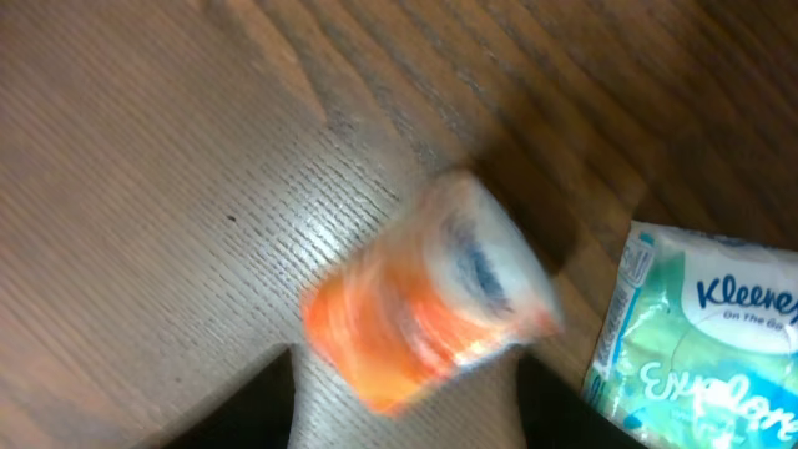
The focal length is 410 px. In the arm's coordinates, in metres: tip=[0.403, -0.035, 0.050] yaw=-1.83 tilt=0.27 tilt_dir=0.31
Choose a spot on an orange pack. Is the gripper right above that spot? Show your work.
Orange pack: pixel (439, 297)
Going straight down, the gripper lands at: (407, 335)
Offset right in the image ≈ 0.008 m
Offset up in the image ≈ 0.012 m
Image right, in the arm's axes = (cos(yaw), sin(yaw)) = (cos(-1.83), sin(-1.83)) = (-0.256, -0.967)
Image up, in the arm's axes = (-sin(yaw), cos(yaw)) = (0.967, -0.256)
Move = offset right × image right + offset up × image up = 0.008 × (-0.256, -0.967) + 0.012 × (0.967, -0.256) = (0.010, -0.011) m
Target = tip + move = (0.403, -0.035) + (0.010, -0.011) = (0.413, -0.046) m
Distance to move = √(0.010² + (-0.011)²) = 0.015 m
Lined up (within 0.02 m)? 0.015 < 0.02, so yes
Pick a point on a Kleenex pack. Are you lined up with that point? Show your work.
Kleenex pack: pixel (691, 381)
Going straight down, the gripper lands at: (407, 335)
Offset right in the image ≈ 0.080 m
Offset up in the image ≈ -0.014 m
Image right, in the arm's axes = (cos(yaw), sin(yaw)) = (cos(-1.83), sin(-1.83)) = (-0.256, -0.967)
Image up, in the arm's axes = (-sin(yaw), cos(yaw)) = (0.967, -0.256)
Move = offset right × image right + offset up × image up = 0.080 × (-0.256, -0.967) + (-0.014) × (0.967, -0.256) = (-0.034, -0.074) m
Target = tip + move = (0.403, -0.035) + (-0.034, -0.074) = (0.369, -0.109) m
Distance to move = √((-0.034)² + (-0.074)²) = 0.081 m
Lined up (within 0.02 m)? 0.081 ≥ 0.02, so no
